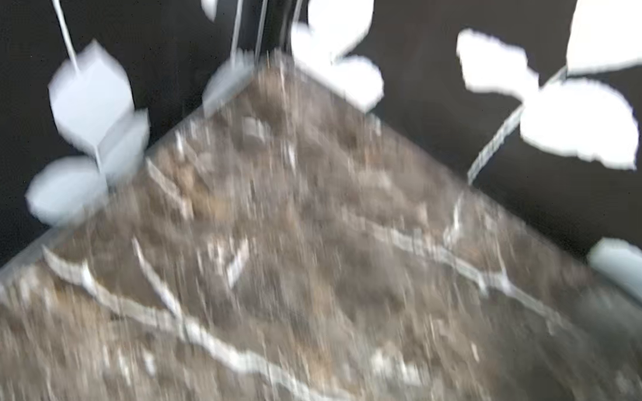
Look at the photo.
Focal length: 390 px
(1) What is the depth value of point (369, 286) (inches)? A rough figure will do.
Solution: Around 15 inches.
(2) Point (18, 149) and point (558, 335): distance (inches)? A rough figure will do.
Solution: I get 20 inches.
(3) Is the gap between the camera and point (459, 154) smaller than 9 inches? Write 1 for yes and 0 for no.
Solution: 0
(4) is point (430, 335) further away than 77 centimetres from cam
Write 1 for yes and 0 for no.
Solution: 0
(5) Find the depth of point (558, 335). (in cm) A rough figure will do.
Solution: It's roughly 40 centimetres from the lens.
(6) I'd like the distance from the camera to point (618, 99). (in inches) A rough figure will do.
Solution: Roughly 15 inches from the viewpoint.
